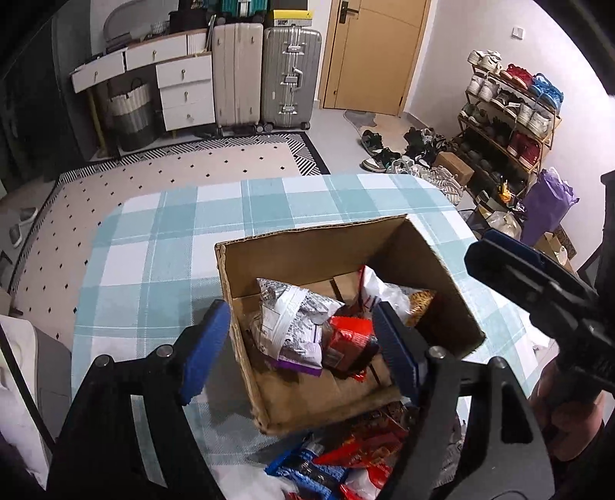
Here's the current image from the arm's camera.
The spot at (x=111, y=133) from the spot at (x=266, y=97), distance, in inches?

46.6 inches.

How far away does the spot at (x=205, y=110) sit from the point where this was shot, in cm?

124.8 centimetres.

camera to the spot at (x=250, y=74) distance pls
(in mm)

1133 millimetres.

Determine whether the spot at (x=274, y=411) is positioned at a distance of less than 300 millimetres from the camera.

Yes.

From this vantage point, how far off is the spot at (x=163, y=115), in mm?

1171 millimetres.

